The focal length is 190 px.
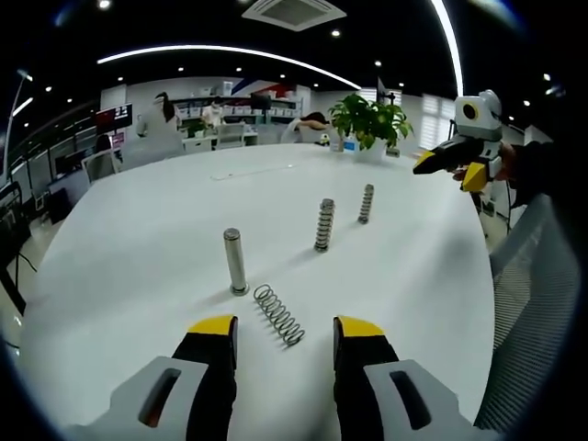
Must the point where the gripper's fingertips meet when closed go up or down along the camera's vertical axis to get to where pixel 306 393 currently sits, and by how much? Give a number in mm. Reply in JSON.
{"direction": "down", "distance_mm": 40}

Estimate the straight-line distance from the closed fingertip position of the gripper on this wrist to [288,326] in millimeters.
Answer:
19

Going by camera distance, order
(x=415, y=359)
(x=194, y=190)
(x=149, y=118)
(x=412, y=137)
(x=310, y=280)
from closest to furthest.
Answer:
(x=415, y=359)
(x=310, y=280)
(x=194, y=190)
(x=149, y=118)
(x=412, y=137)

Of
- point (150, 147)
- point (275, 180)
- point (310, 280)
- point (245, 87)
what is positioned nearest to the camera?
point (310, 280)

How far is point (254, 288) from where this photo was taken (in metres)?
0.160

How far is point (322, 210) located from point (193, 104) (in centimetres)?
550.9

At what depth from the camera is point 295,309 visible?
144 mm

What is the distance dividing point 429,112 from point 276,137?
168.93 inches

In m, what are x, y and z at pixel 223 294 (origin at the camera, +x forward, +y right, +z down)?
(0.152, -0.055, 0.056)

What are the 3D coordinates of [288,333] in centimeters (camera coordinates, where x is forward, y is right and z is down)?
(12.3, 0.0, 7.5)

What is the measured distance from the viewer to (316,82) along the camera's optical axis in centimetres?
507.4

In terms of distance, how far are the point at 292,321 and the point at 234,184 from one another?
35.0cm

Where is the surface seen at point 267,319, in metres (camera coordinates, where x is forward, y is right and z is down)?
(0.134, -0.016, 0.068)

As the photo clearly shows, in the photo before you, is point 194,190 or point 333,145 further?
point 333,145

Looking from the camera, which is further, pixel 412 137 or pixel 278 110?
pixel 278 110

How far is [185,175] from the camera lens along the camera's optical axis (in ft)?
1.654

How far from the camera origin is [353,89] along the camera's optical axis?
184.27 inches

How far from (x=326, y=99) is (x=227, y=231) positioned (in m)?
6.881

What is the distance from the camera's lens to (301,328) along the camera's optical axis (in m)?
0.128

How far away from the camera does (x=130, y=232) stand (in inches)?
8.73

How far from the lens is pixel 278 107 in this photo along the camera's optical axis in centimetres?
507.7

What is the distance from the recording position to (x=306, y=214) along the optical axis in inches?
11.46

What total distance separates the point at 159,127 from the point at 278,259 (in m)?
2.357

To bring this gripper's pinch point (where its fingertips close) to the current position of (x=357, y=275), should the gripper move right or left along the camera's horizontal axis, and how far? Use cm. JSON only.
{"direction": "right", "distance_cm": 6.4}

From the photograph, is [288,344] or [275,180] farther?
[275,180]

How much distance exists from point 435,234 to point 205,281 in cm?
33.6

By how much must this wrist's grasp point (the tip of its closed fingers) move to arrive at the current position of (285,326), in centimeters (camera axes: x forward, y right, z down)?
(1.3, -0.6, 1.3)
